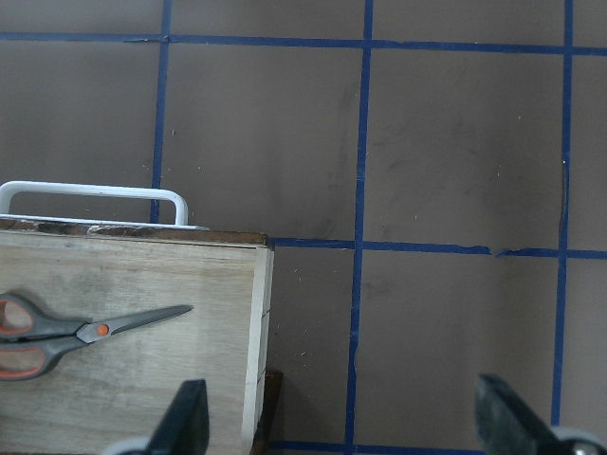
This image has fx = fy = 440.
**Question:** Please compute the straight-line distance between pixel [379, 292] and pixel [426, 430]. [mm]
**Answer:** approx. 170mm

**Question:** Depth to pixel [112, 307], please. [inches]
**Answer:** approx. 16.0in

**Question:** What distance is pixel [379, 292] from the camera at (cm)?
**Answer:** approx. 51.8cm

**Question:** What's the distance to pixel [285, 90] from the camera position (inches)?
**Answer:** approx. 20.7in

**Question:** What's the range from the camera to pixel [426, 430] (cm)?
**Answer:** approx. 51.4cm

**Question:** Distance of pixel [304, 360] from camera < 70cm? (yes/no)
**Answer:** yes

